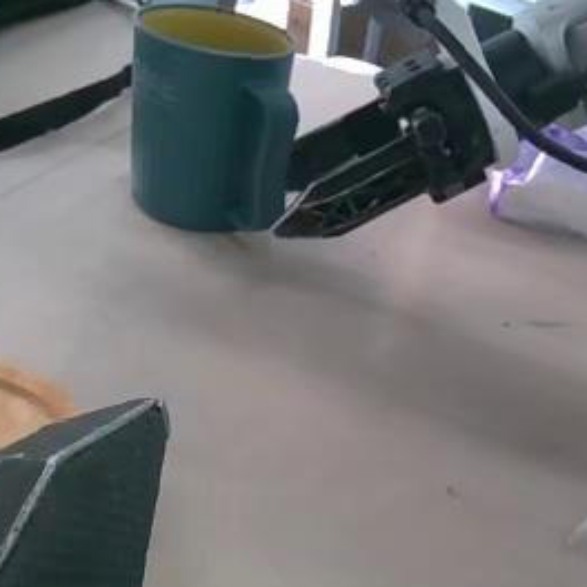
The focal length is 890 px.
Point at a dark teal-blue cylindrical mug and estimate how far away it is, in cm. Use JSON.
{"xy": [212, 105], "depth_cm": 41.2}
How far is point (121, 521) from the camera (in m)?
0.09
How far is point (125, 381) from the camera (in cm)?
34.7
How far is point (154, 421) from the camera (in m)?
0.10
